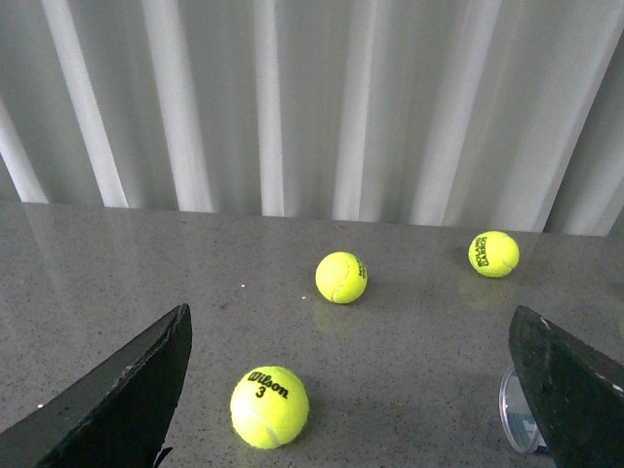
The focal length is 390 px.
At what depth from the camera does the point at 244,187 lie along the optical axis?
72.8 centimetres

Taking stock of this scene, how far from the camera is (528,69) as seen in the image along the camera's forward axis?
587 mm

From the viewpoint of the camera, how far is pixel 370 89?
58.5 cm

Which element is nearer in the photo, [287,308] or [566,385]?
[566,385]

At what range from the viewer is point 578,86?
1.896 feet

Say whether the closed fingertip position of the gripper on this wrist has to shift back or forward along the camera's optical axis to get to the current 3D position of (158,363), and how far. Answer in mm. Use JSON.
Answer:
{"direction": "back", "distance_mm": 21}

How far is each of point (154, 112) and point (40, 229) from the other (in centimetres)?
27.6

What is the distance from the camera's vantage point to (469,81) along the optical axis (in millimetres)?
576

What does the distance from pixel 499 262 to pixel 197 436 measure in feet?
1.491

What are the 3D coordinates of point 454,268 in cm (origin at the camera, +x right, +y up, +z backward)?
(22.6, -4.6, -61.3)

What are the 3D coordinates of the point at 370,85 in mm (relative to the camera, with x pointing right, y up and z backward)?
(89, 232, -583)

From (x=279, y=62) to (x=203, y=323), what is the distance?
38.6 centimetres

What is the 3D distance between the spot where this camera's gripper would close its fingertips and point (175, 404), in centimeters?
4.6

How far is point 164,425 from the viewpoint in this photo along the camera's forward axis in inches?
3.39

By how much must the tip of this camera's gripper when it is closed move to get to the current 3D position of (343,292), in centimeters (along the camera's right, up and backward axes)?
(3.2, -4.6, -39.2)

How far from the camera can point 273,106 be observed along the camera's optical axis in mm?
613

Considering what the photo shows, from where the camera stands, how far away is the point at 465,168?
66.0 centimetres

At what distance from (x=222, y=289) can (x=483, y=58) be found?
0.496 meters

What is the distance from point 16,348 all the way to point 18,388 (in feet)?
0.206

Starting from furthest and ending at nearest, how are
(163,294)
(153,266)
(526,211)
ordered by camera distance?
(526,211) > (153,266) > (163,294)

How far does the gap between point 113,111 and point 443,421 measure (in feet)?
2.140

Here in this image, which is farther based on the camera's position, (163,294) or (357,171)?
(357,171)

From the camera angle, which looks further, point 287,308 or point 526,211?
point 526,211

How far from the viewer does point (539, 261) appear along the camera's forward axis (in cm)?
64.3

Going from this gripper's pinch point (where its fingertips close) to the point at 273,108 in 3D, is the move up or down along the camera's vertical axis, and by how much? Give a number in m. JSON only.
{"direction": "up", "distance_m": 0.229}

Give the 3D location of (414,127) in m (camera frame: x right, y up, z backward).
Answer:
(0.170, 0.185, -0.640)

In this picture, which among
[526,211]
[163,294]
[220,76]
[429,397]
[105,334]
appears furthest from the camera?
[526,211]
